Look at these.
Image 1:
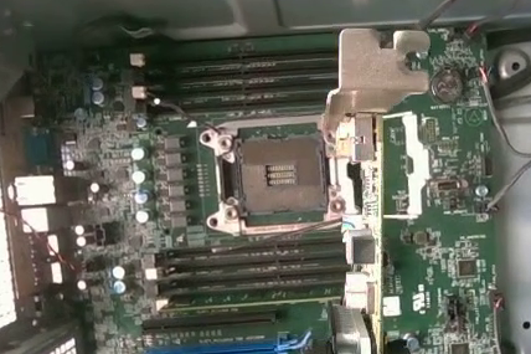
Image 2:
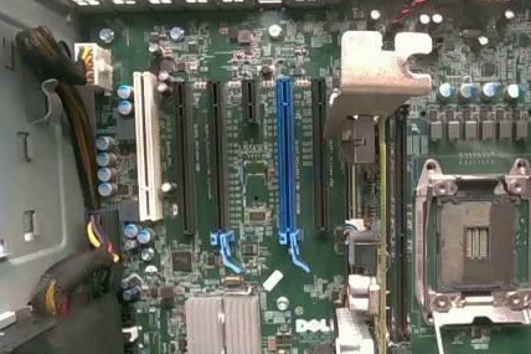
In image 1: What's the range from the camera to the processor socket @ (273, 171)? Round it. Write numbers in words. Thirty-two centimetres
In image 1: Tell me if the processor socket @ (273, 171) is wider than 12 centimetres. No
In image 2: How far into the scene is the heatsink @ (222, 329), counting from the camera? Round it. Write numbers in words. Thirty centimetres
